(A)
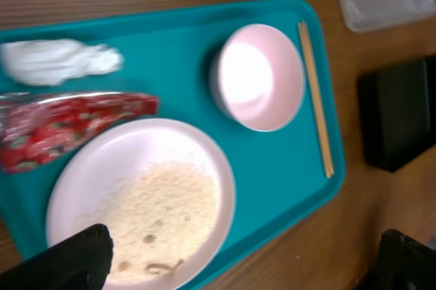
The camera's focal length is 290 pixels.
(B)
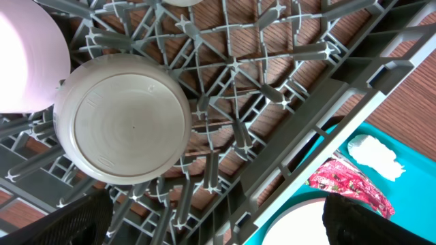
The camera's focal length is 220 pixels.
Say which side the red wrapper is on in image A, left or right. Left.
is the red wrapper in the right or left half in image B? Right.
